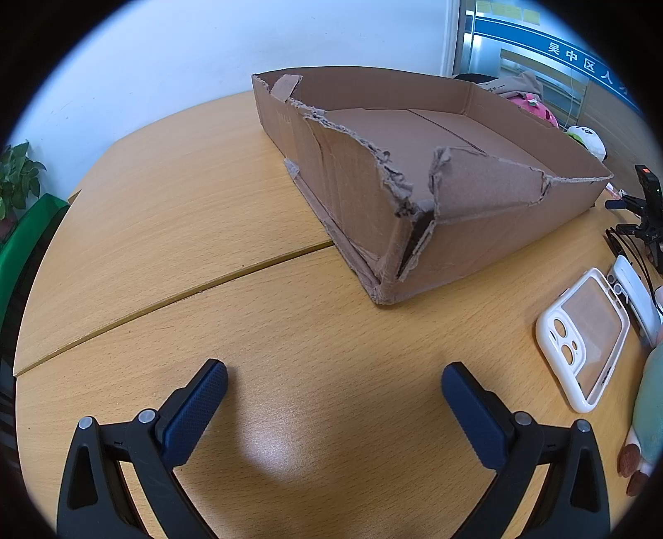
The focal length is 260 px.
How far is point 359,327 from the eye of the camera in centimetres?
11.9

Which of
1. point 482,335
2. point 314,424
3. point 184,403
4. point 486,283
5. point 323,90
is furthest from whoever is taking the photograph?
point 323,90

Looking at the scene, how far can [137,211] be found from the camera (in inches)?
7.00

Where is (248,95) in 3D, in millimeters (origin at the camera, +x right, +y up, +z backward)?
(-227, 510, -507)

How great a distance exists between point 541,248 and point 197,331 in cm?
25.3

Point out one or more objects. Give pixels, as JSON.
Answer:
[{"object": "white phone case", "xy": [584, 336]}, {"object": "black tripod mount", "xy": [647, 207]}, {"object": "teal plush", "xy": [651, 398]}]

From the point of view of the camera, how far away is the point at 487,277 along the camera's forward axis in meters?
0.139

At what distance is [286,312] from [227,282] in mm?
41

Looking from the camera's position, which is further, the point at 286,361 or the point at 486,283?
the point at 486,283

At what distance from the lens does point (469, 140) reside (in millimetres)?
281

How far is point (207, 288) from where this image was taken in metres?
0.130

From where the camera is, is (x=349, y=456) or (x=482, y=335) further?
(x=482, y=335)

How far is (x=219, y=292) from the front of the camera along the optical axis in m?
0.128

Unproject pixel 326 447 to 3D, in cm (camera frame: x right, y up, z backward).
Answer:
(-0.3, -6.5, -8.9)

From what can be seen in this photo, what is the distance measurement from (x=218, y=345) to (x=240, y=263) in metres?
0.050

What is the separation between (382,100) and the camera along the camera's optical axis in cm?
31.4

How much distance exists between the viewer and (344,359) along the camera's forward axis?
11.0 centimetres

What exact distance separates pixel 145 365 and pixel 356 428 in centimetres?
10.9
